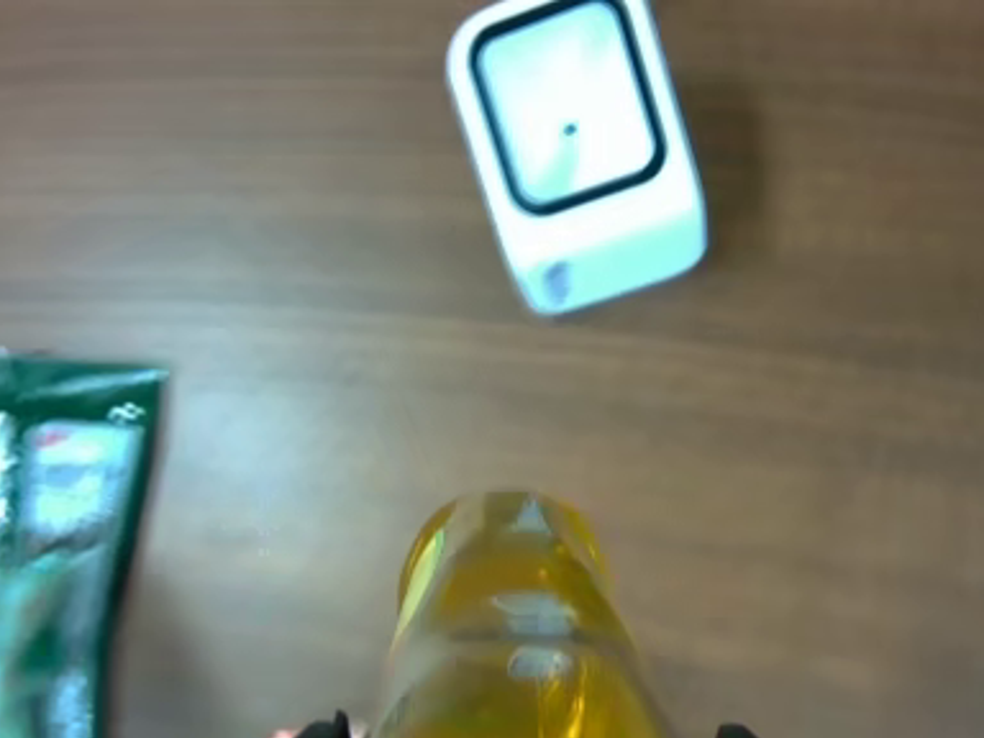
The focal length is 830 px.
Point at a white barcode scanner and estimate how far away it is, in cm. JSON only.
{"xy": [557, 73], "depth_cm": 36.1}
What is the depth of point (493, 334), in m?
0.433
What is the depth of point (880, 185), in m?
0.406
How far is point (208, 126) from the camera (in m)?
0.487
